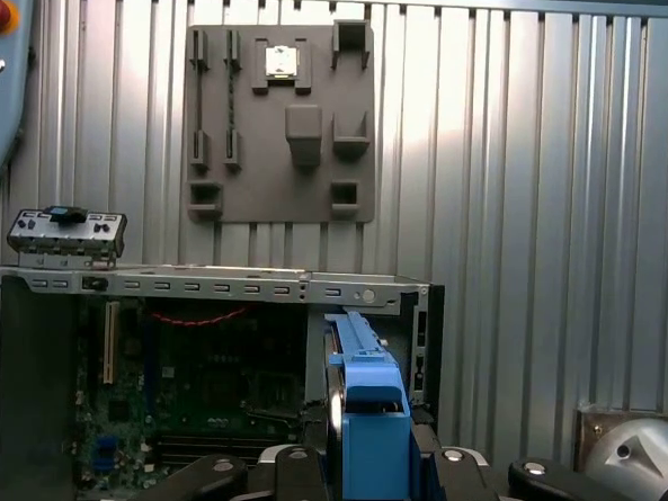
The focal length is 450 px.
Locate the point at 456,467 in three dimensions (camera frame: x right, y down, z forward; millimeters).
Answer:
(30, 52, 106)

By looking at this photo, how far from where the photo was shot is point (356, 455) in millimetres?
133

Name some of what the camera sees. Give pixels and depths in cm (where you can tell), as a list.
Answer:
- grey parts fixture (278, 119)
- disk (365, 419): 13.4 cm

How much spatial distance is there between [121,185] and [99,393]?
23.0 centimetres

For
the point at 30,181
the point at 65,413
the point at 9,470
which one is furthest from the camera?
the point at 30,181

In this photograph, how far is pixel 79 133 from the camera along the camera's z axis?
0.494 metres

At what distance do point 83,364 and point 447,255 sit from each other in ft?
1.368

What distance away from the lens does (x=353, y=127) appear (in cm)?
49.6

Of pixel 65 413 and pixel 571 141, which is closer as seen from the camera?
pixel 65 413

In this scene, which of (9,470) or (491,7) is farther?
(491,7)

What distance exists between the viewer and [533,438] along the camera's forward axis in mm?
504

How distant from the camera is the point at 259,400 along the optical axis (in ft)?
1.552

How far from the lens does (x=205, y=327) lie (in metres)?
0.475

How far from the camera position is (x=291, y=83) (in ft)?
1.617

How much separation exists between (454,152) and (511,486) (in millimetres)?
444

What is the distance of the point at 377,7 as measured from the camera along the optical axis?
19.96 inches

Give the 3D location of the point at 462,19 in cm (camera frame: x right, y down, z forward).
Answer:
(14.6, -26.2, 51.0)

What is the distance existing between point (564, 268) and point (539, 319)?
0.213 feet
